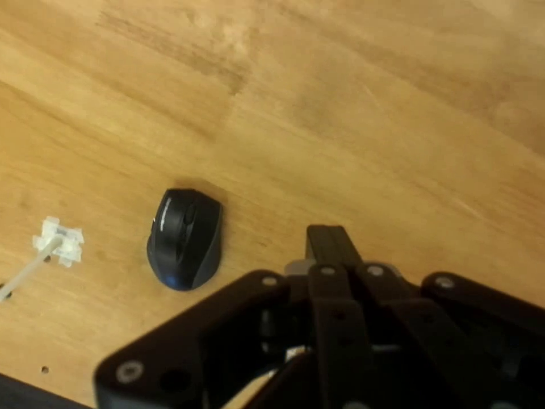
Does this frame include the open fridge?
no
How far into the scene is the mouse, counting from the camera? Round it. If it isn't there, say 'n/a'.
about 15 inches
